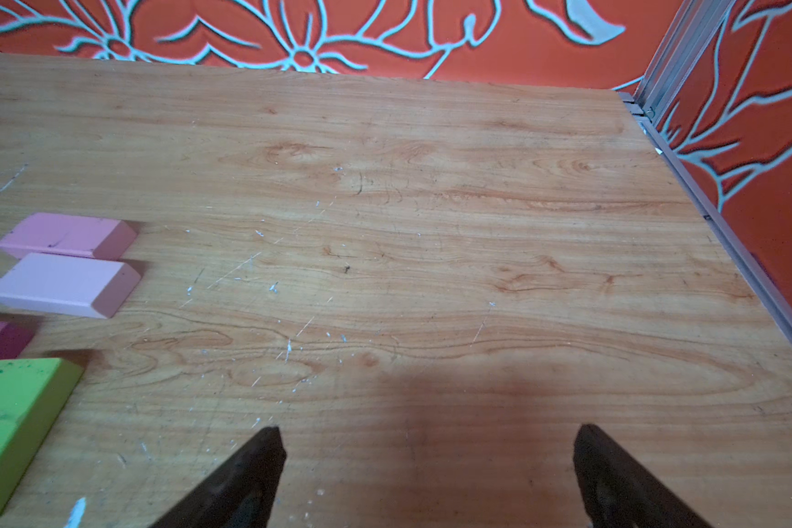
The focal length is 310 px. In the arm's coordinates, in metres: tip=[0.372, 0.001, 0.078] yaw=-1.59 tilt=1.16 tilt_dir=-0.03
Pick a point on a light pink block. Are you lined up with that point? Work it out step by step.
Light pink block: at (105, 238)
Spot straight below the gripper: (427, 478)
Gap right in the image: about -0.211 m
Gap up in the image: about 0.118 m
Image right, in the arm's axes = (cos(yaw), sin(yaw)) = (cos(-1.59), sin(-1.59)) = (-0.019, -1.000)
Image up, in the arm's axes = (-sin(yaw), cos(yaw)) = (1.000, -0.019)
Move = gap right * image right + gap up * image up = -0.211 * (-0.019, -1.000) + 0.118 * (1.000, -0.019) = (0.122, 0.209) m
Goal = tip + move = (0.372, 0.001) + (0.122, 0.209) = (0.494, 0.210) m
Length of the move = sqrt(0.122^2 + 0.209^2) = 0.242 m
Lined up (within 0.02 m)? 0.242 >= 0.02, so no
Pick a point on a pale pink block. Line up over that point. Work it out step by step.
Pale pink block: at (77, 286)
Spot straight below the gripper: (427, 478)
Gap right in the image: about -0.206 m
Gap up in the image: about 0.083 m
Image right, in the arm's axes = (cos(yaw), sin(yaw)) = (cos(-1.59), sin(-1.59)) = (-0.019, -1.000)
Image up, in the arm's axes = (-sin(yaw), cos(yaw)) = (1.000, -0.019)
Move = gap right * image right + gap up * image up = -0.206 * (-0.019, -1.000) + 0.083 * (1.000, -0.019) = (0.087, 0.204) m
Goal = tip + move = (0.372, 0.001) + (0.087, 0.204) = (0.459, 0.205) m
Length of the move = sqrt(0.087^2 + 0.204^2) = 0.222 m
Lined up already (within 0.02 m)? 0.222 >= 0.02, so no
